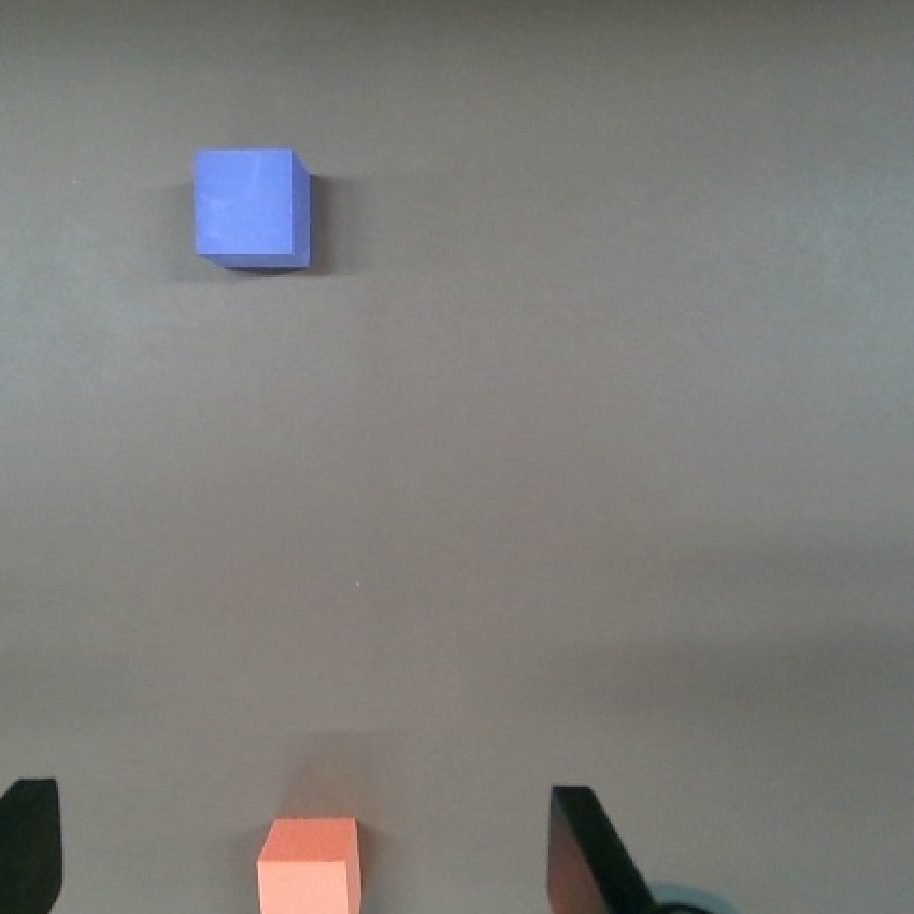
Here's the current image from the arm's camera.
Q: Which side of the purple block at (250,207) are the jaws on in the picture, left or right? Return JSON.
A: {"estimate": "right"}
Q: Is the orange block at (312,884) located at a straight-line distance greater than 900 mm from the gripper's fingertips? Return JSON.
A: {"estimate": false}
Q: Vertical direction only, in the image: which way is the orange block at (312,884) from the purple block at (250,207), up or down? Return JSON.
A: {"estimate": "down"}
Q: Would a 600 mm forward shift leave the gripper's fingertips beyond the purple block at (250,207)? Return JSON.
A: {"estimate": true}
